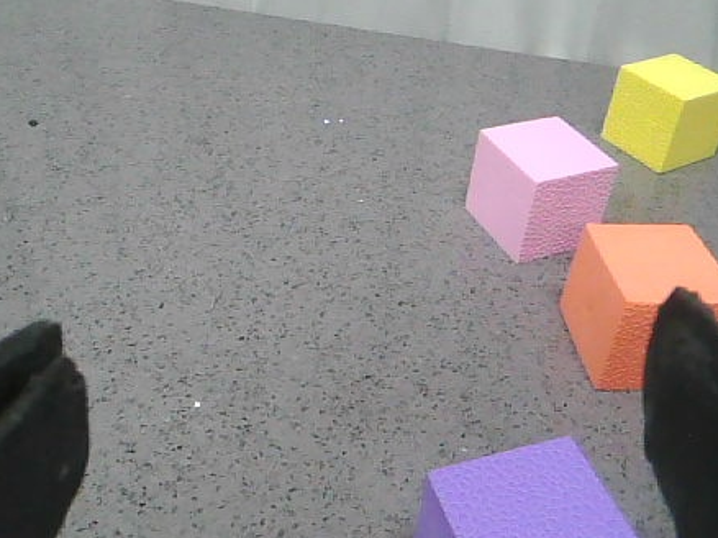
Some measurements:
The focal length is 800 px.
dist the spot at pixel (658, 512) to the spot at pixel (107, 337) in centimeters?
=> ~27.1 centimetres
How far from the spot at pixel (320, 45) is the spot at pixel (264, 127) in centimeters?
=> ~15.5 centimetres
From the camera's point of view, how much farther is the spot at pixel (320, 45) than the spot at pixel (658, 512) in centimeters?
=> ~34.9 centimetres
